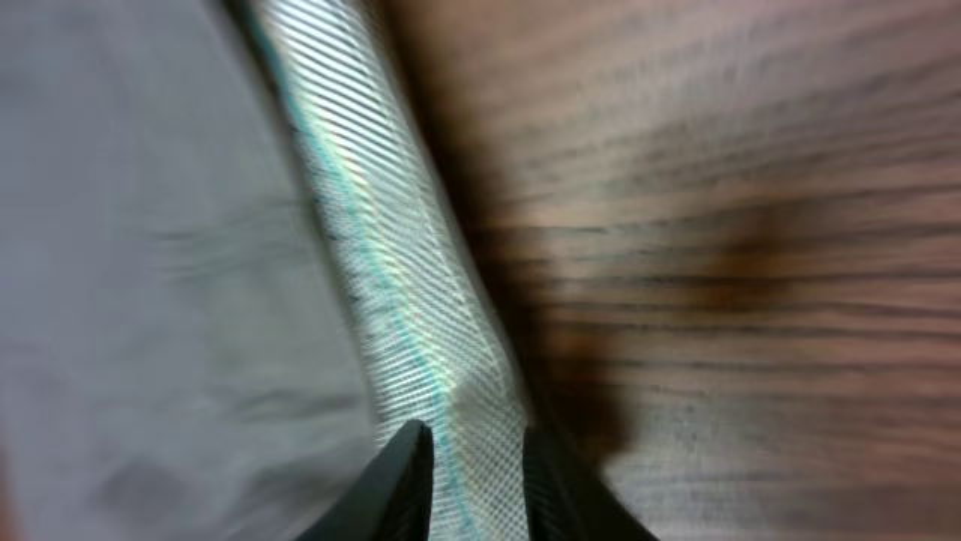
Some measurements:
* **distance from camera to the grey cloth at [188, 408]:** 8.0 in
* **the grey cloth at [188, 408] L-R distance from jaws:** Left 4.8 in
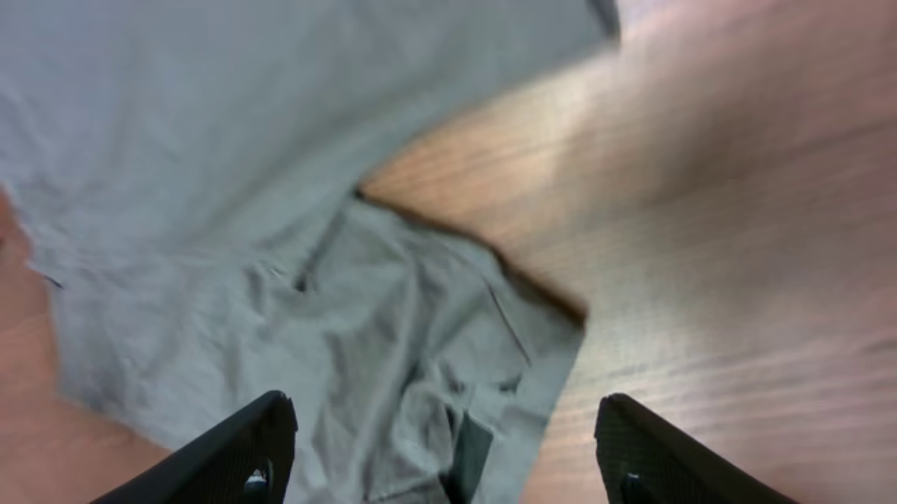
* **distance from camera to the grey cloth at [203, 114]:** 11.8 in
* **the grey cloth at [203, 114] L-R distance from jaws:** Left 6.4 in
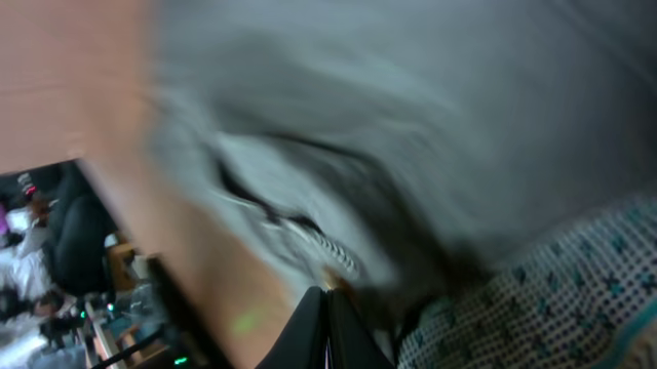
* **distance from camera to the grey cloth at [434, 123]:** 5.3 in
* **the grey cloth at [434, 123] L-R distance from jaws:** Right 1.7 in
